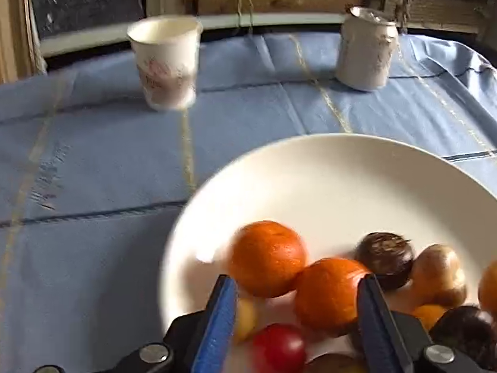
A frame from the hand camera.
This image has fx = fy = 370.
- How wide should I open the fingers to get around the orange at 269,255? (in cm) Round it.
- About 4 cm across.
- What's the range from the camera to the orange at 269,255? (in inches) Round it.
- The camera is 7 in from the orange at 269,255.
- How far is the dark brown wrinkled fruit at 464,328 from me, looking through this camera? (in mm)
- Approximately 152 mm.
